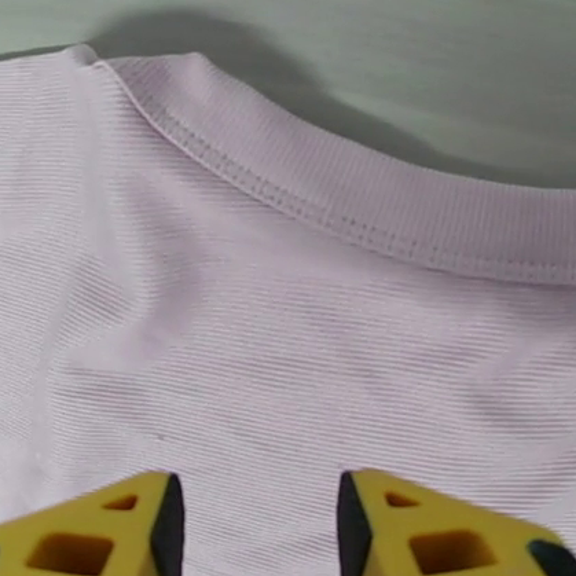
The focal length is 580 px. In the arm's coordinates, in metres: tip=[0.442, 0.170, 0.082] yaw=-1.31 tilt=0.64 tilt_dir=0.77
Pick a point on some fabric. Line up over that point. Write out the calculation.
Fabric: at (65, 271)
Where the gripper would land: (363, 403)
Offset right in the picture ~ -0.100 m
Offset up in the picture ~ 0.036 m
Picture right, in the arm's axes = (cos(yaw), sin(yaw)) = (cos(-1.31), sin(-1.31)) = (0.258, -0.966)
Picture up, in the arm's axes = (-sin(yaw), cos(yaw)) = (0.966, 0.258)
Move = offset right * picture right + offset up * picture up = -0.100 * (0.258, -0.966) + 0.036 * (0.966, 0.258) = (0.009, 0.106) m
New position = tip + move = (0.442, 0.170) + (0.009, 0.106) = (0.451, 0.276) m
Length of the move = sqrt(0.009**2 + 0.106**2) = 0.106 m
Lined up to begin with (within 0.02 m)? 0.106 >= 0.02, so no
